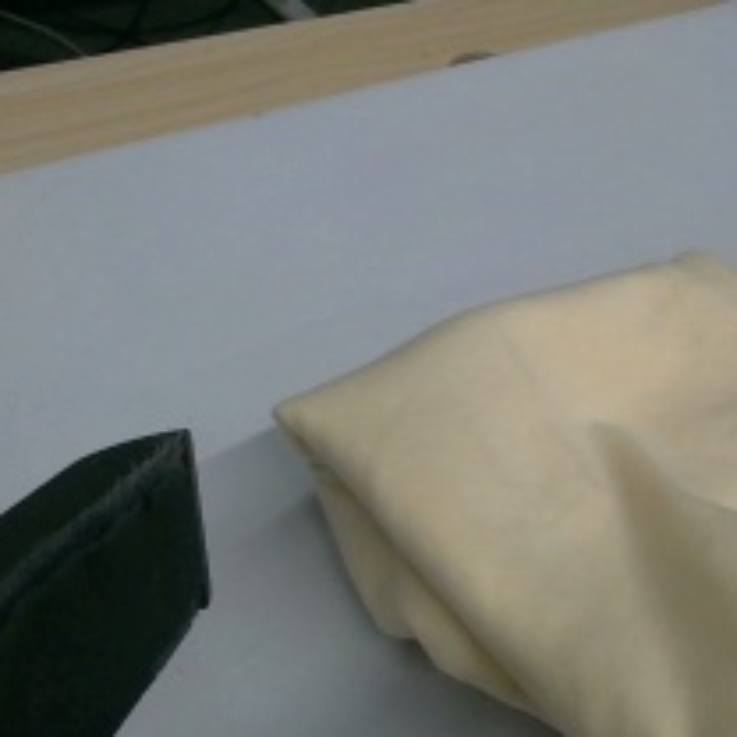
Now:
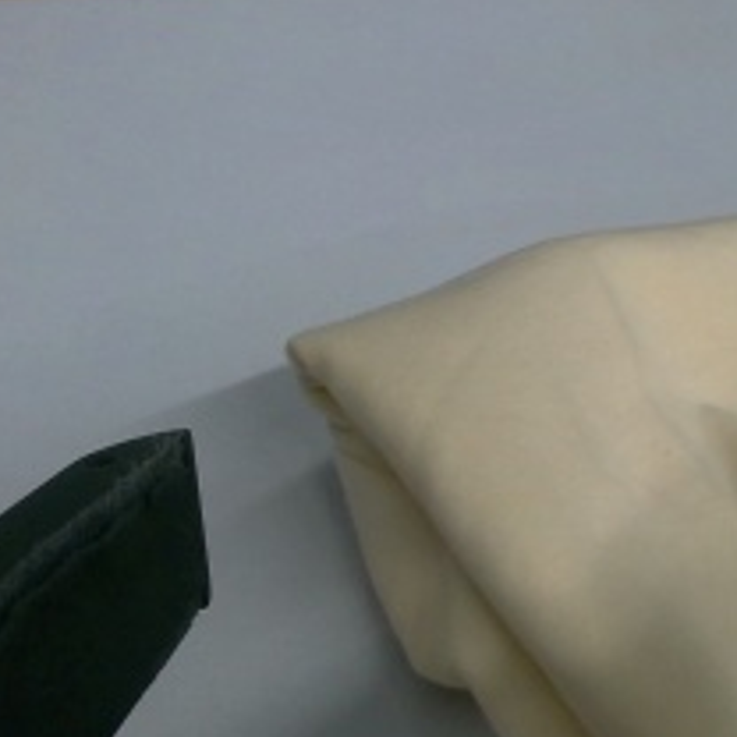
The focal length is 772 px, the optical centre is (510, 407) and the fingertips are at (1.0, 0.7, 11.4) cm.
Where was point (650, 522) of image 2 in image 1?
[537, 512]
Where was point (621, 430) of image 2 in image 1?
[517, 447]
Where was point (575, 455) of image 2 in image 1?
[481, 469]
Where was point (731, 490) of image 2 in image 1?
[608, 484]
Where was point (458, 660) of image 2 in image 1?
[407, 619]
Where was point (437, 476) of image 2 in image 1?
[377, 493]
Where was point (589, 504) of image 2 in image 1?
[490, 503]
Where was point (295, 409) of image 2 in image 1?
[286, 456]
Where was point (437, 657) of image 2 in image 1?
[393, 619]
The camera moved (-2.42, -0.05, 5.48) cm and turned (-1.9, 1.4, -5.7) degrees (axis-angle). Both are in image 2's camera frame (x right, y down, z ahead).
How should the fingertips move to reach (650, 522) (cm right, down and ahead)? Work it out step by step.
In image 1: (537, 512)
Lens distortion: small
Without the rotation = (537, 512) rotated by (1.9, -1.4, 5.7) degrees = (509, 487)
Shift in x = 509 − 650 = -141 px
Pixels from centre = 509 − 510 = -1 px
Depth = (focal length × move right − pixels from centre × move ahead) ÷ shift = (772 × (-2.42) − (-1) × 5.48) ÷ (-141) = (-1868.24 − (-5.48)) ÷ (-141) = -1862.76 ÷ (-141) = 13.2 cm
Right of the camera = (x − centre x) × depth ÷ focal length = (650 − 510) × 13.2 ÷ 772 = 2.4 cm
Down from the camera = (y − centre y) × depth ÷ focal length = (522 − 407) × 13.2 ÷ 772 = 2.0 cm
Offset = (right, down, depth) − fingertips = (2.4, 2.0, 13.2) − (1.0, 0.7, 11.4) = (1.4, 1.3, 1.8) cm
Would the fingertips close on that exact spot? maybe
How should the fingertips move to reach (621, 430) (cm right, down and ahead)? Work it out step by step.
In image 1: (517, 447)
Lens distortion: small
Without the rotation = (517, 447) rotated by (1.9, -1.4, 5.7) degrees = (495, 421)
Shift in x = 495 − 621 = -126 px
Pixels from centre = 495 − 510 = -15 px
Depth = (focal length × move right − pixels from centre × move ahead) ÷ shift = (772 × (-2.42) − (-15) × 5.48) ÷ (-126) = (-1868.24 − (-82.2)) ÷ (-126) = -1786.04 ÷ (-126) = 14.2 cm
Right of the camera = (x − centre x) × depth ÷ focal length = (621 − 510) × 14.2 ÷ 772 = 2.0 cm
Down from the camera = (y − centre y) × depth ÷ focal length = (430 − 407) × 14.2 ÷ 772 = 0.4 cm
Offset = (right, down, depth) − fingertips = (2.0, 0.4, 14.2) − (1.0, 0.7, 11.4) = (1.0, -0.3, 2.8) cm
Would the fingertips close on that exact spot? no
